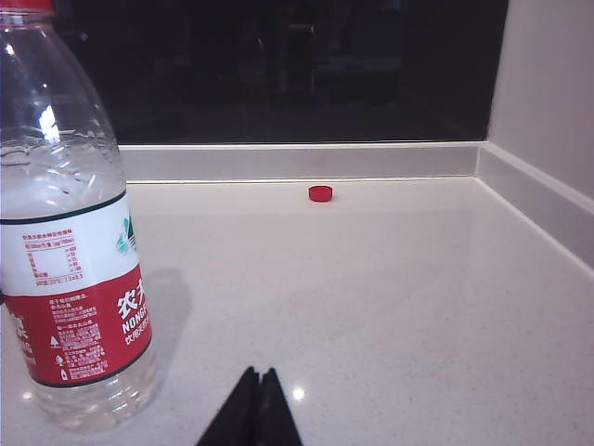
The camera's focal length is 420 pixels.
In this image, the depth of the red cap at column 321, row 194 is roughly 575 mm.
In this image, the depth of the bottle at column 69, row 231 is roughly 188 mm.
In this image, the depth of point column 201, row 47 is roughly 592 mm.
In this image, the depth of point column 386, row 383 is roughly 267 mm.
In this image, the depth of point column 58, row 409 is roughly 247 mm.
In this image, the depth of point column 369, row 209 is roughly 545 mm.
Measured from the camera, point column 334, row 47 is 600 mm away.
